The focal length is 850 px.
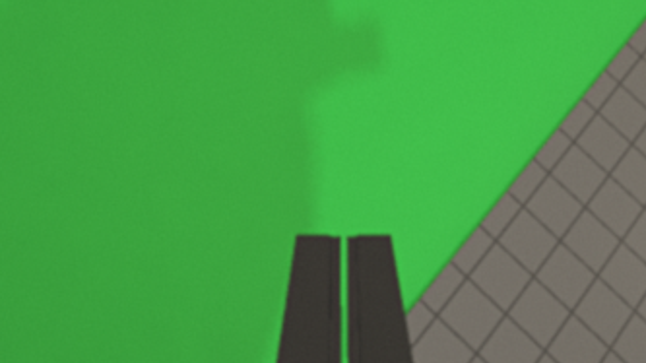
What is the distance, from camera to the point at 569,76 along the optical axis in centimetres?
28.0

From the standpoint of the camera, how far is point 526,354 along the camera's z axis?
0.801 ft

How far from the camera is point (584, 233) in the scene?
262mm

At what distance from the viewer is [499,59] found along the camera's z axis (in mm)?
274

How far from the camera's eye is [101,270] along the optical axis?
220 mm

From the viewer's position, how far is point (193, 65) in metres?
0.24
